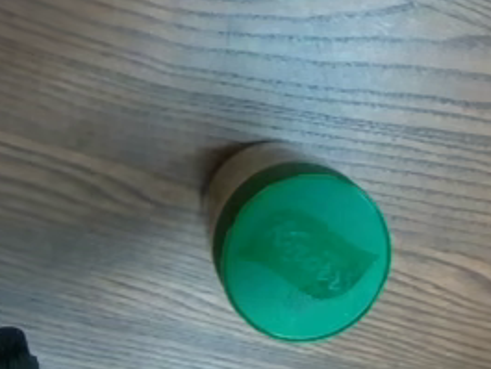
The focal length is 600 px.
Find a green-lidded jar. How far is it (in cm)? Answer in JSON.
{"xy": [301, 232], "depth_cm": 22.2}
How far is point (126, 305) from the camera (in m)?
0.292
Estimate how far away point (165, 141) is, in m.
0.287
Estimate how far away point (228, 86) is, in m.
0.291
